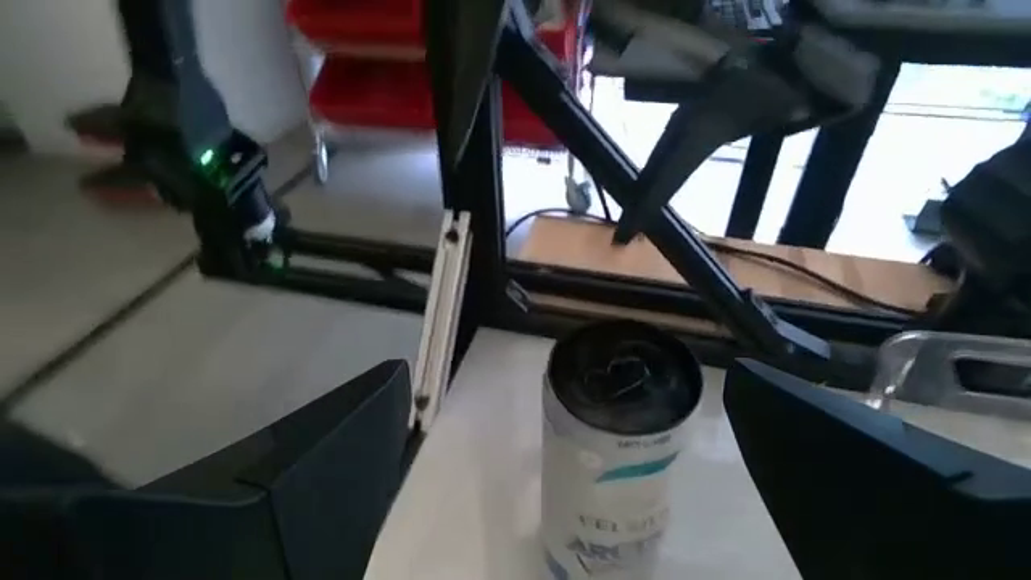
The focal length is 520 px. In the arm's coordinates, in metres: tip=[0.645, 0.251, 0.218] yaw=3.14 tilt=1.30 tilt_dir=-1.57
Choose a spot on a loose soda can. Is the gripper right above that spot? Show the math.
Loose soda can: pixel (621, 422)
Spot straight below the gripper: below the image
Error right in the image ≈ 0.019 m
Error up in the image ≈ 0.034 m
Image right, in the arm's axes = (cos(yaw), sin(yaw)) = (cos(3.14), sin(3.14)) = (-1.000, 0.002)
Image up, in the arm's axes = (-sin(yaw), cos(yaw)) = (-0.002, -1.000)
Move = error right * image right + error up * image up = 0.019 * (-1.000, 0.002) + 0.034 * (-0.002, -1.000) = (-0.019, -0.034) m
New position = tip + move = (0.645, 0.251) + (-0.019, -0.034) = (0.626, 0.217) m
Length of the move = sqrt((-0.019)^2 + (-0.034)^2) = 0.039 m
Lined up (within 0.02 m)? 0.039 >= 0.02, so no
